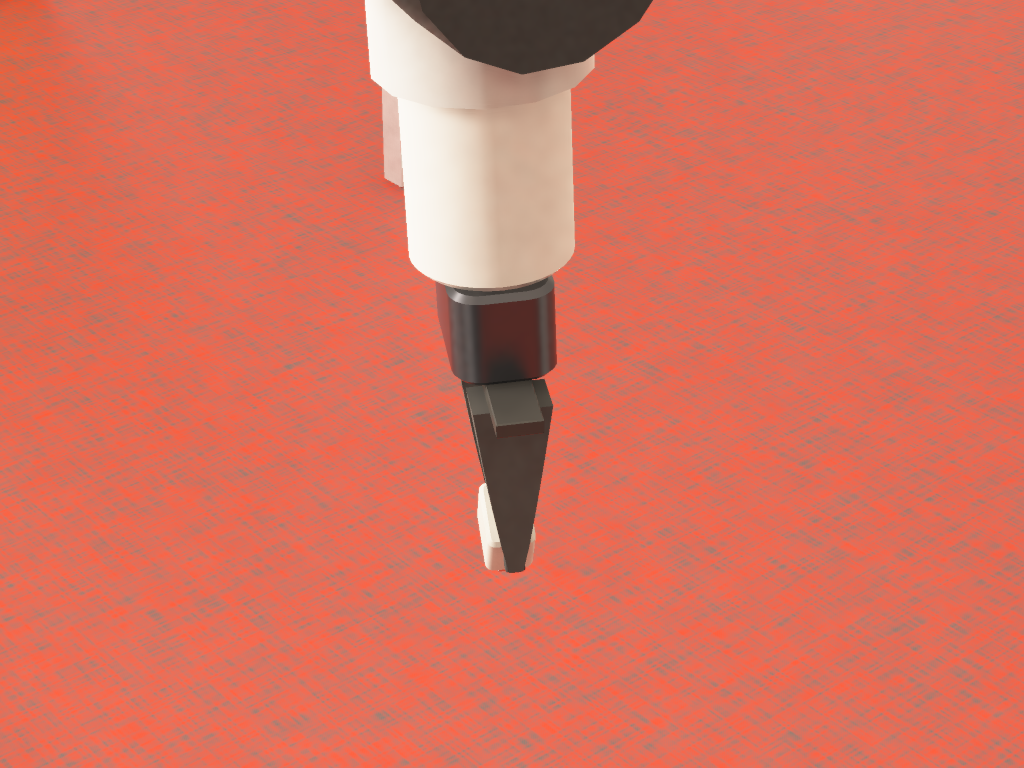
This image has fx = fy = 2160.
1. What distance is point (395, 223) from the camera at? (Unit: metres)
3.17m.
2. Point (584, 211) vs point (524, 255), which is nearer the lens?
Point (524, 255).
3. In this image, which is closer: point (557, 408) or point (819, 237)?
Point (557, 408).
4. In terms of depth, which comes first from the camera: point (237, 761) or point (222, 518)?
Point (237, 761).
